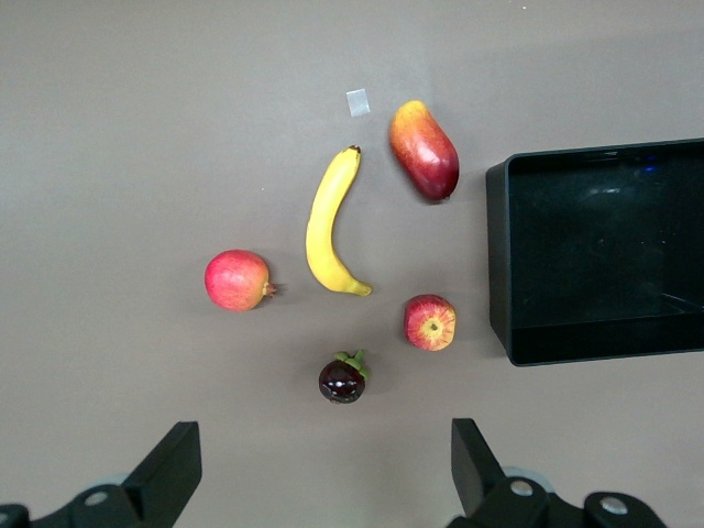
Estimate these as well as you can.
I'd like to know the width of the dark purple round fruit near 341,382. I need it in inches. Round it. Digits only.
2
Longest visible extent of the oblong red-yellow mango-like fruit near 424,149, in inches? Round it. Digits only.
5
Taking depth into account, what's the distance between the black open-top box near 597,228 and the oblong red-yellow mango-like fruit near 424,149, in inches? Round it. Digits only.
10
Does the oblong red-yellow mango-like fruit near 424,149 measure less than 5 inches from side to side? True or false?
True
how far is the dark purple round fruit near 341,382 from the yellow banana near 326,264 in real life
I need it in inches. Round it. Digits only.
6
